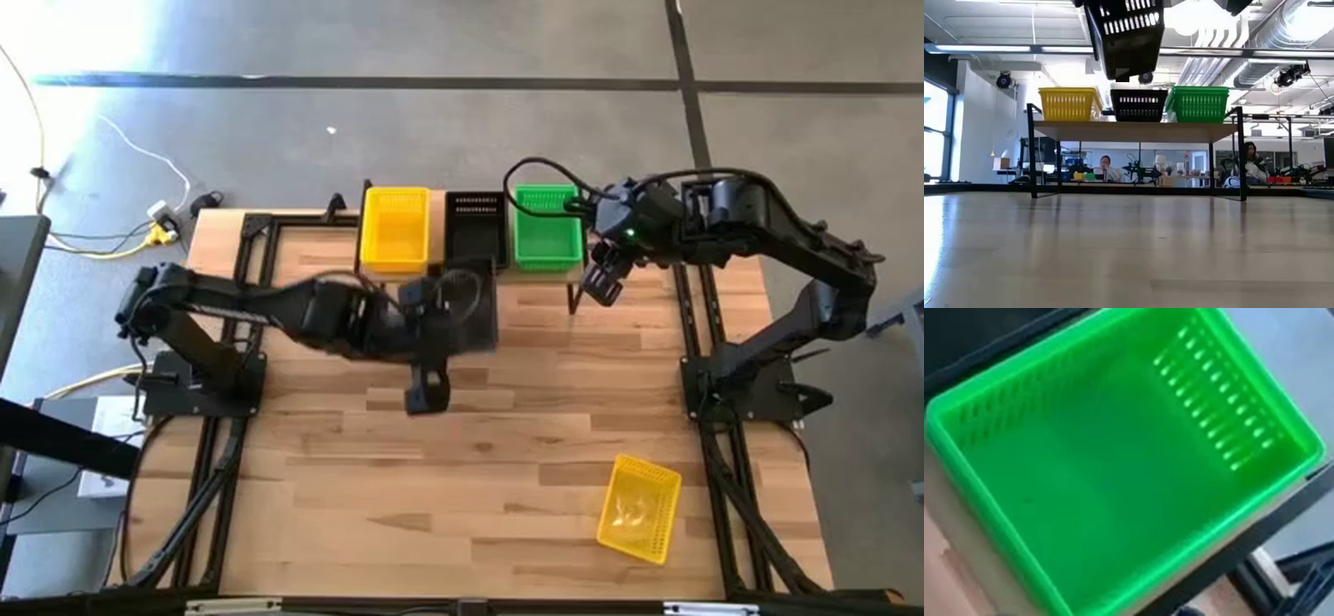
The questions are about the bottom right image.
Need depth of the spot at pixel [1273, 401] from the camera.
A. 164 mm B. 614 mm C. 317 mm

C

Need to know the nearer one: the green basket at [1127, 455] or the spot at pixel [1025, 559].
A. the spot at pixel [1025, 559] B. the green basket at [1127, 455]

A

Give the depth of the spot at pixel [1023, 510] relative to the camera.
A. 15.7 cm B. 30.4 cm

B

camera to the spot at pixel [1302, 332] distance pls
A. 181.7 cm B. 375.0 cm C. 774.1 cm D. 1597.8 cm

A

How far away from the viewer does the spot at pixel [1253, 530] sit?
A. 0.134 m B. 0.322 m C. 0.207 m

B

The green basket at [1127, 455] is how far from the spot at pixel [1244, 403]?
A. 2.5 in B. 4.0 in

A

